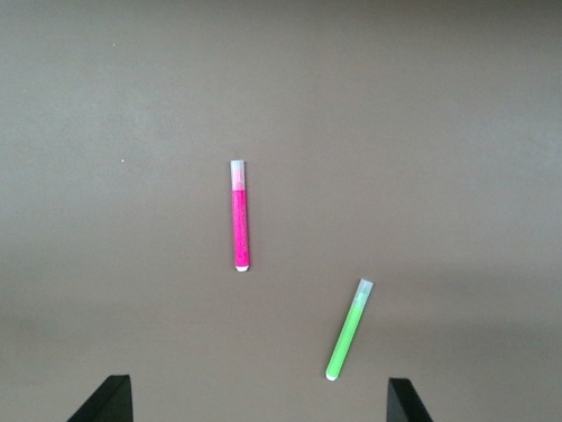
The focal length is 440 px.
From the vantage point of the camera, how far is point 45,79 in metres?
0.530

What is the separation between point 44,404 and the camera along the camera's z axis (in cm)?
55.8

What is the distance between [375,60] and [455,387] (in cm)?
41.1

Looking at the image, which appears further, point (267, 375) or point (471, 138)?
point (267, 375)

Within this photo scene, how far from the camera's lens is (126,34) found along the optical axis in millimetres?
521

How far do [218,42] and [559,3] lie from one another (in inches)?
15.40

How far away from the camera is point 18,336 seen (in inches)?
21.80

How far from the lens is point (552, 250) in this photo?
0.507 metres

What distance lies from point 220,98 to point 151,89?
82mm

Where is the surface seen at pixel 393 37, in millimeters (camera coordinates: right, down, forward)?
(129, -199, 503)

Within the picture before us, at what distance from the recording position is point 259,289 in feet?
1.743

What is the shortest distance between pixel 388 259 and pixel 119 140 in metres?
0.354

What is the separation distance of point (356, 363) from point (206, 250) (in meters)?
0.231

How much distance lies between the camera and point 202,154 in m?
0.525

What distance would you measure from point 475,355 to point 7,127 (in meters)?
0.637

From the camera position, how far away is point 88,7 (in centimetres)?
52.2

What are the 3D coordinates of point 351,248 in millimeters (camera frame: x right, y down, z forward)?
(86, 46, 521)

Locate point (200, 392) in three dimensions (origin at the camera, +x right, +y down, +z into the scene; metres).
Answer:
(-0.103, 0.231, 0.544)

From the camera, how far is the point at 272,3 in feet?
1.670

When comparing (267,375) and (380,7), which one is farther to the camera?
(267,375)
